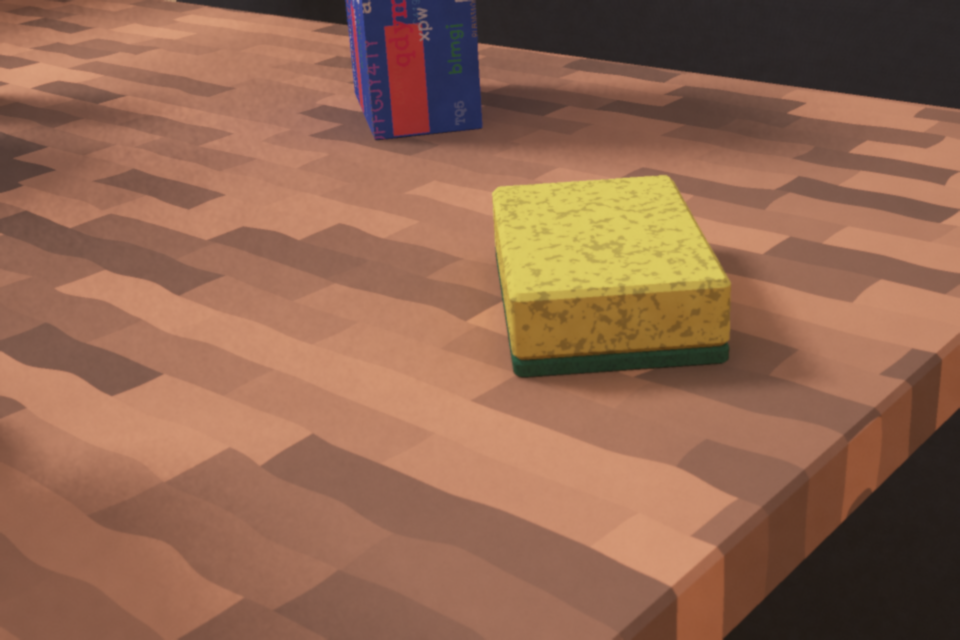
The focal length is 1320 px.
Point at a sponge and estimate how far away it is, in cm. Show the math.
Position in the image: (607, 278)
Opposite edges: (500, 283), (721, 267)
Size in pixels = √((721 − 500)² + (283 − 267)²) = 222 px
True size ≈ 7.0 cm
Depth = focal length × true size / size in pixels = 1320 × 7.0 / 222 = 41.6 cm
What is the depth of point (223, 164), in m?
0.642
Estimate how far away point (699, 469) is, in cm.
36.2
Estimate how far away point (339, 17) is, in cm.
120.3
